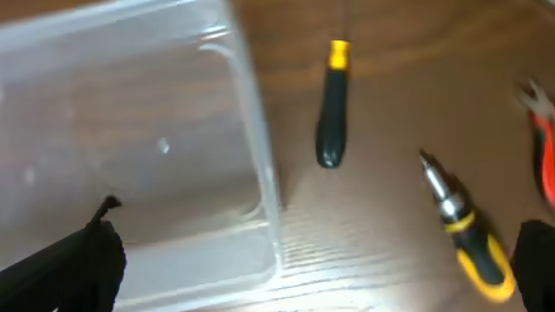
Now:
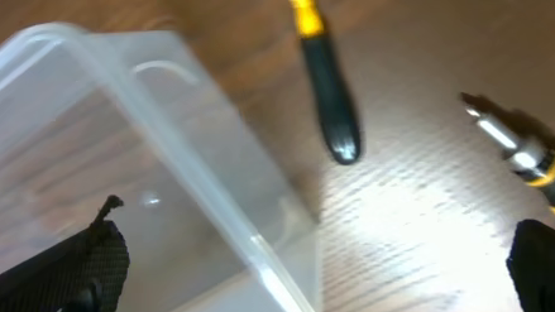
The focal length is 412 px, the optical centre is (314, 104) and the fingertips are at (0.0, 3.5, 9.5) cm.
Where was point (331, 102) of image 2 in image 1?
[333, 120]
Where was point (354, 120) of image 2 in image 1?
[344, 138]
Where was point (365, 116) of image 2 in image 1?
[349, 139]
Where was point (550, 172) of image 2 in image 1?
[463, 221]
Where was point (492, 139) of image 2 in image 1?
[431, 185]
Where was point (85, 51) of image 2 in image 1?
[213, 11]
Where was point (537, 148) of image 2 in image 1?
[459, 201]
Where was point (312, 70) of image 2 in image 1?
[328, 93]
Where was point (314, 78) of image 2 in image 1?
[326, 99]
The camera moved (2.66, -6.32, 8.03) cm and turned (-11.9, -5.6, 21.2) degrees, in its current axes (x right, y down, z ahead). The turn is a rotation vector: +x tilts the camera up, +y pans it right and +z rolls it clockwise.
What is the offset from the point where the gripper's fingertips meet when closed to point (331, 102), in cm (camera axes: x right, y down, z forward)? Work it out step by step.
Same point in image 1: (333, 120)
Lens distortion: small
Corrected for the turn = (333, 120) rotated by (11.9, 5.6, -21.2) degrees = (362, 20)
Disparity in y = 20 - 102 = -82 px
Pixels from centre = 20 - 104 = -84 px
Depth = (focal length × move down - pixels from centre × move ahead) / disparity = (412 × (-6.32) - (-84) × 8.03) / (-82) = (-2603.84 - (-674.52)) / (-82) = -1929.32 / (-82) = 23.5 cm
Right of the camera = (x - centre x) × depth / focal length = (331 - 314) × 23.5 / 412 = 1.0 cm
Down from the camera = (y - centre y) × depth / focal length = (102 - 104) × 23.5 / 412 = -0.1 cm
Offset = (right, down, depth) - fingertips = (1.0, -0.1, 23.5) - (0.0, 3.5, 9.5) = (1.0, -3.6, 14.0) cm
Would closing now pinch that exact spot? no
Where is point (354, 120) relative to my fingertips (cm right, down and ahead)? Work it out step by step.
Same point in image 1: (344, 138)
Lens distortion: small
Corrected for the turn = (344, 138) rotated by (11.9, 5.6, -21.2) degrees = (379, 33)
Disparity in y = 33 - 120 = -87 px
Pixels from centre = 33 - 104 = -71 px
Depth = (focal length × move down - pixels from centre × move ahead) / disparity = (412 × (-6.32) - (-71) × 8.03) / (-87) = (-2603.84 - (-570.13)) / (-87) = -2033.71 / (-87) = 23.4 cm
Right of the camera = (x - centre x) × depth / focal length = (354 - 314) × 23.4 / 412 = 2.3 cm
Down from the camera = (y - centre y) × depth / focal length = (120 - 104) × 23.4 / 412 = 0.9 cm
Offset = (right, down, depth) - fingertips = (2.3, 0.9, 23.4) - (0.0, 3.5, 9.5) = (2.3, -2.6, 13.9) cm
Would closing now pinch that exact spot? no
